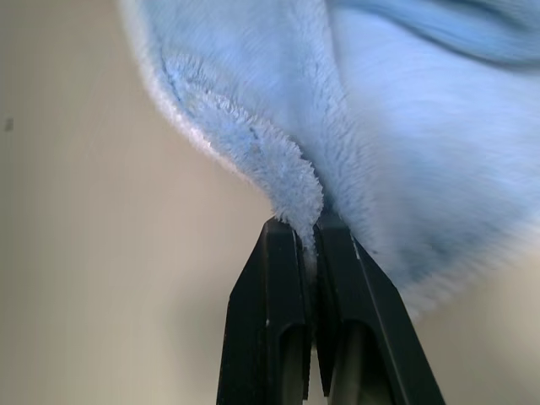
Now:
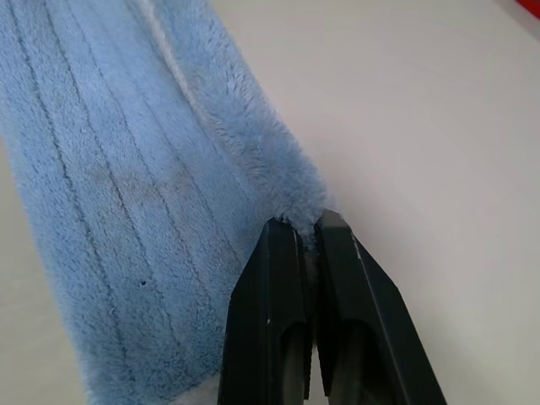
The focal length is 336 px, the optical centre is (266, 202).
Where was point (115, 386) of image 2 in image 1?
out of view
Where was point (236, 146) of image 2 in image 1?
moved
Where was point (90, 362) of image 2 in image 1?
out of view
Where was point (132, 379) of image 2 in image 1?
out of view
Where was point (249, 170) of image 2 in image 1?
moved
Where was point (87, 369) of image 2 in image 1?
out of view
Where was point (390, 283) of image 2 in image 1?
on the gripper
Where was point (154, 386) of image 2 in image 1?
out of view
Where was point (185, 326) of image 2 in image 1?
out of view
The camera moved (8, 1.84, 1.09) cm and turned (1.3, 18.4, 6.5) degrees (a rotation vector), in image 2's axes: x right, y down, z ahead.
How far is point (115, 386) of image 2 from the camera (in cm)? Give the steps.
In image 1: out of view, so can't triangulate
Estimated depth ≈ 7.6 cm
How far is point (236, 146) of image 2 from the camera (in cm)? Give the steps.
In image 1: it moved, so can't triangulate
Estimated depth ≈ 10.3 cm
